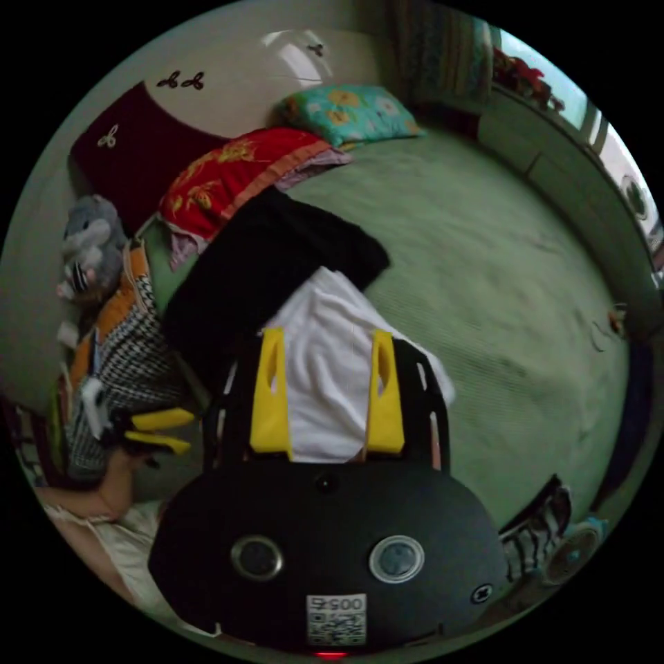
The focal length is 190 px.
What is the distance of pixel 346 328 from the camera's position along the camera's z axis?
0.984ft

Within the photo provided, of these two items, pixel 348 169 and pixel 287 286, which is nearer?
pixel 287 286

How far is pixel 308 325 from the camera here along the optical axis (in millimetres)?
302

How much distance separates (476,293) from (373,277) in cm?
24.4

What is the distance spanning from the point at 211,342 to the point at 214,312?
0.177 feet

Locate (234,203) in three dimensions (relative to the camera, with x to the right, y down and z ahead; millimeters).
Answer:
(-317, -421, 482)

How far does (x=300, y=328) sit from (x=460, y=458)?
0.381 m

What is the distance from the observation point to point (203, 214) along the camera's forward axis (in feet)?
1.518

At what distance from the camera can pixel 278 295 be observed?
310 millimetres

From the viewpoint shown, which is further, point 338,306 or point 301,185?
point 301,185

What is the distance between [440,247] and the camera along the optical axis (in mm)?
398

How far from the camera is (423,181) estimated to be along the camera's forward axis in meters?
0.486

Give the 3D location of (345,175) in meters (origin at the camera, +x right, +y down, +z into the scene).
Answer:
(0.038, -0.547, 0.525)

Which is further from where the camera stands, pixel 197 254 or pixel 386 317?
pixel 197 254

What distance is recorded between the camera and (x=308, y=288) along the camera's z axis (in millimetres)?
311

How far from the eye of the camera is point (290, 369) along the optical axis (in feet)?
0.980

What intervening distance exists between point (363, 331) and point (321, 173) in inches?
24.69

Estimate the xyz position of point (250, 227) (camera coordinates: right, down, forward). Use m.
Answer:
(-0.164, -0.211, 0.323)

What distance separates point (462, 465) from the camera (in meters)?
0.273

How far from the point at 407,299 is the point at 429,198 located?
0.382 meters

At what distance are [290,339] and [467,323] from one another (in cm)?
34.4
